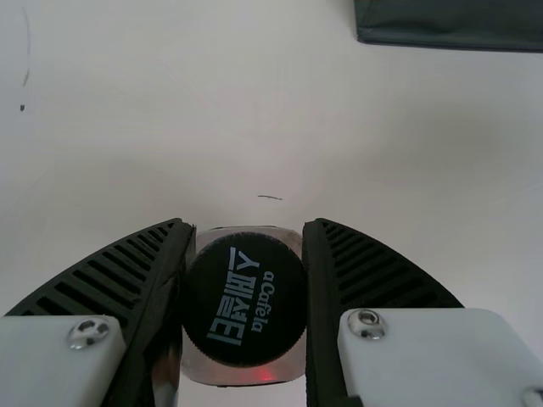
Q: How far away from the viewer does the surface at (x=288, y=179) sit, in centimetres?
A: 32.5
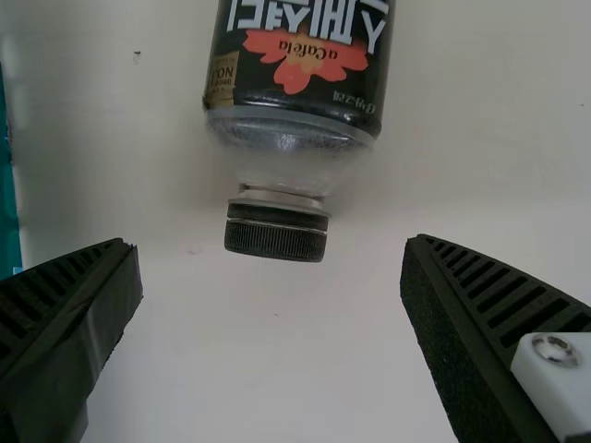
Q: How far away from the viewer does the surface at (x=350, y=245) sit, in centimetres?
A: 17.7
